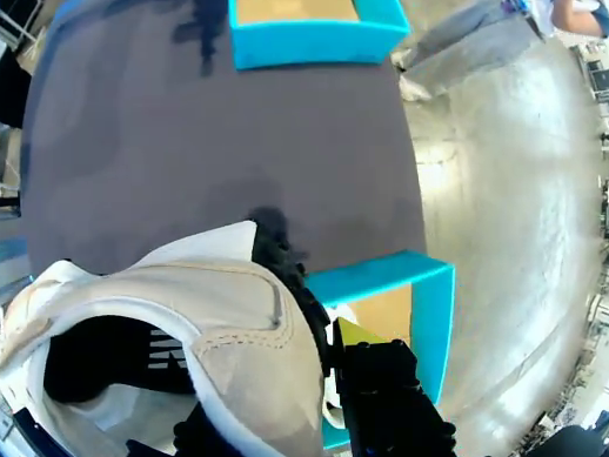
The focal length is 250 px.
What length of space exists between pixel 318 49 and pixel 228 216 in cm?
34.3

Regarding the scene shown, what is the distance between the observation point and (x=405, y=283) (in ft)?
1.121

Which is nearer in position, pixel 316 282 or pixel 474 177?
pixel 316 282

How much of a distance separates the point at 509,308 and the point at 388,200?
2.417m

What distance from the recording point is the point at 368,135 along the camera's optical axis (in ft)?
1.473

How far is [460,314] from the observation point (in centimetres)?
156.9

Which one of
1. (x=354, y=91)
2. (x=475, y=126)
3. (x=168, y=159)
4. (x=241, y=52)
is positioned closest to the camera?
(x=241, y=52)

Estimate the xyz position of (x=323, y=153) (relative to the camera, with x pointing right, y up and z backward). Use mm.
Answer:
(35, 138, -437)

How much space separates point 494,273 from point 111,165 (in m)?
2.374

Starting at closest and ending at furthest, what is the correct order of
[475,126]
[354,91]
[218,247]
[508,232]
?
1. [218,247]
2. [354,91]
3. [475,126]
4. [508,232]

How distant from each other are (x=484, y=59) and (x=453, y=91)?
0.783m

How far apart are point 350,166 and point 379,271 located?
0.201 meters

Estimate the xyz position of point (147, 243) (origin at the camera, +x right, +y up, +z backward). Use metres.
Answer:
(-0.294, -0.028, -0.396)

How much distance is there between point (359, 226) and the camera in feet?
1.528

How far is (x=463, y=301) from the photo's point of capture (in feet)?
5.109

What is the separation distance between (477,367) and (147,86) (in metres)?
3.016

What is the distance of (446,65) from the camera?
0.851 meters

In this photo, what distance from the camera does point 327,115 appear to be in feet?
1.411

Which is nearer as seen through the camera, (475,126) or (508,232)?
(475,126)

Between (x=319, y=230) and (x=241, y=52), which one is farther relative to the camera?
(x=319, y=230)

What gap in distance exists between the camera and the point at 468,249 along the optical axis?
149.9 centimetres

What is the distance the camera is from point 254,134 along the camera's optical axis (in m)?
0.410

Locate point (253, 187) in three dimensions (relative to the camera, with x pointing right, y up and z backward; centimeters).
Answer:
(-8.9, 7.2, -42.2)
